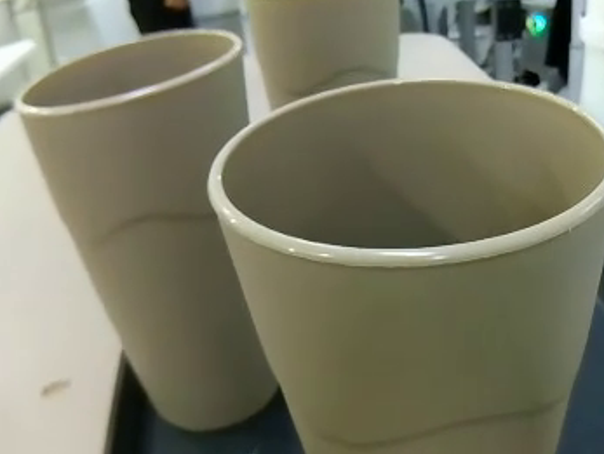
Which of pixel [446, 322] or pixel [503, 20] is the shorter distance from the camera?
Pixel [446, 322]

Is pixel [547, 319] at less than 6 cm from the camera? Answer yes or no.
No

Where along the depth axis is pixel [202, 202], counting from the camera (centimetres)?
21.8 cm

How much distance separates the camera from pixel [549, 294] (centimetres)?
10.3 cm

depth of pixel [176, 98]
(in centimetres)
19.4 cm

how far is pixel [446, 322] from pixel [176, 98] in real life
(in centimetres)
12.6 cm

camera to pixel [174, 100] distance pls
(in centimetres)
19.4 cm

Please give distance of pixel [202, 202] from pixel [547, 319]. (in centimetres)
13.8 cm

